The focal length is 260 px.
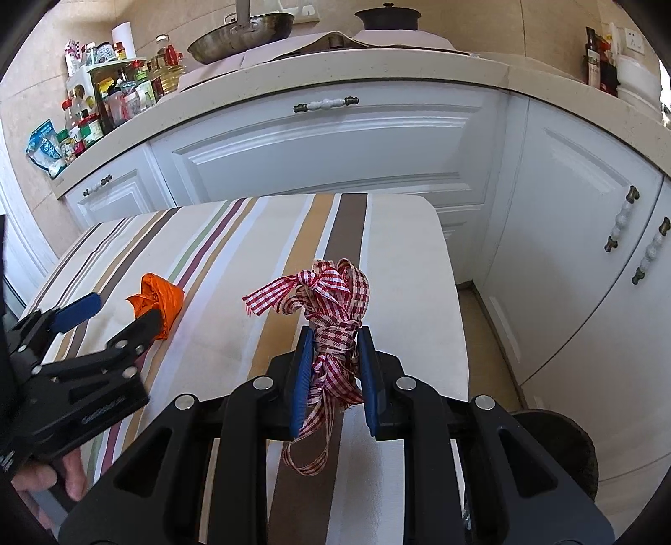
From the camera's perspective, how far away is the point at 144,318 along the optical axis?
0.425ft

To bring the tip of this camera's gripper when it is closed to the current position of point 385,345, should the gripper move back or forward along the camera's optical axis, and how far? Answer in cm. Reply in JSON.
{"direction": "forward", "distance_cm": 2.2}

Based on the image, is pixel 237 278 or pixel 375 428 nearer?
pixel 375 428

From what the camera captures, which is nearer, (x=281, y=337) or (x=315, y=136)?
(x=281, y=337)

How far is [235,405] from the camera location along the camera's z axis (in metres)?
0.064

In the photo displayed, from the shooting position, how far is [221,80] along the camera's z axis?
0.338 metres

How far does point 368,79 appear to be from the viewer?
376 mm

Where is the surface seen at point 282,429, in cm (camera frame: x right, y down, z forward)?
(-1.5, 4.5, 6.2)

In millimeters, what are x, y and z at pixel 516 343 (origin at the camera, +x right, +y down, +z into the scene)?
(493, 199, 564)

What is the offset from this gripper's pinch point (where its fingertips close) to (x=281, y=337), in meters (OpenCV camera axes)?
(-0.037, 0.007, 0.035)

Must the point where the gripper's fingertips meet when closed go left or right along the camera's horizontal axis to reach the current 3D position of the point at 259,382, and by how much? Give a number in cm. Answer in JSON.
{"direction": "left", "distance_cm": 2.6}

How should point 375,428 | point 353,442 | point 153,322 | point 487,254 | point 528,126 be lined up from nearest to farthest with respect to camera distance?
1. point 375,428
2. point 353,442
3. point 153,322
4. point 528,126
5. point 487,254

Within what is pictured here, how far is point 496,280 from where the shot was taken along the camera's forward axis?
65.2cm

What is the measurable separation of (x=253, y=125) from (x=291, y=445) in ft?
1.663

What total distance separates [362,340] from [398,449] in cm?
6.5

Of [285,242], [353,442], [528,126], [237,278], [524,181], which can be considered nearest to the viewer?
[353,442]

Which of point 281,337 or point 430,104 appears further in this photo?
point 430,104

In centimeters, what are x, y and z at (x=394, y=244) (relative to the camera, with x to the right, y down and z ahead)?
(4.9, -2.3, 21.8)

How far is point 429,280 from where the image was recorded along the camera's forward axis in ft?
0.605

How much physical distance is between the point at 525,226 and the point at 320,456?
0.616 meters

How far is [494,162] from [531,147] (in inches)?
4.90

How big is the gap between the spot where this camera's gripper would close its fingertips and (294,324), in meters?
0.051

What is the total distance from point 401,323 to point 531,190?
0.514 meters

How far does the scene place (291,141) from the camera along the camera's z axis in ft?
1.509

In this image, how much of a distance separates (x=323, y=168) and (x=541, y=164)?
467mm

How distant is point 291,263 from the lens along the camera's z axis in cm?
21.6

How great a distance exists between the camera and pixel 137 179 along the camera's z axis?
444 millimetres
